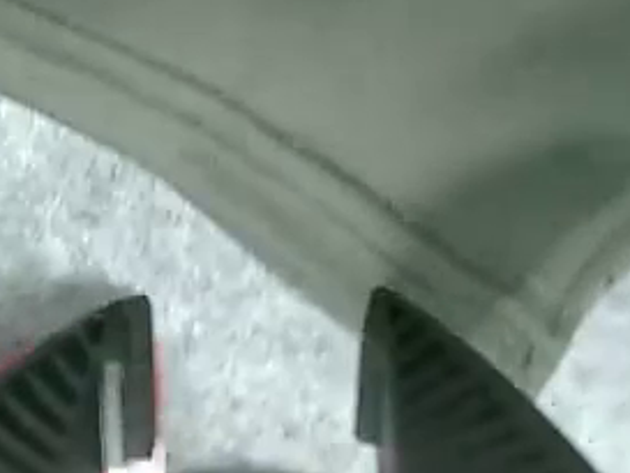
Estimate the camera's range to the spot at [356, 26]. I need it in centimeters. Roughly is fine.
17 cm
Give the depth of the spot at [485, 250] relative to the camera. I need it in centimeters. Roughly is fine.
18 cm
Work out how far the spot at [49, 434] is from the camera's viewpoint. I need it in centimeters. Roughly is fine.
11 cm
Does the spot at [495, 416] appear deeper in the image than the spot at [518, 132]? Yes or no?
no
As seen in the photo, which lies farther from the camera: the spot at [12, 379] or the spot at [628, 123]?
the spot at [628, 123]
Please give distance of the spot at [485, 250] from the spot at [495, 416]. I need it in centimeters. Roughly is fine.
7 cm
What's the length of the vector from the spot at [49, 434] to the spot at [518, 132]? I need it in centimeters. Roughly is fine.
10 cm
